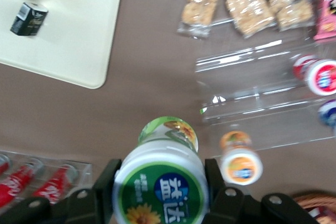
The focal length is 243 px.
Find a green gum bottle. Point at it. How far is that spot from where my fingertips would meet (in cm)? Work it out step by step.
Where the fingertips would meet: at (165, 168), depth ≈ 15.5 cm
Green gum bottle: at (159, 189), depth ≈ 12.7 cm
Ahead = object depth - fingertip depth = 12.7 - 15.5 = -2.8 cm
Right of the fingertips ≈ -0.1 cm
Down from the fingertips ≈ 0.2 cm
Distance = √(ahead² + right² + down²) = √((-2.8)² + (-0.1)² + 0.2²) = 2.8 cm
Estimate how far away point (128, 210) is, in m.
0.128
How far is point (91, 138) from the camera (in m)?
0.636
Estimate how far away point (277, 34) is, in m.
0.526
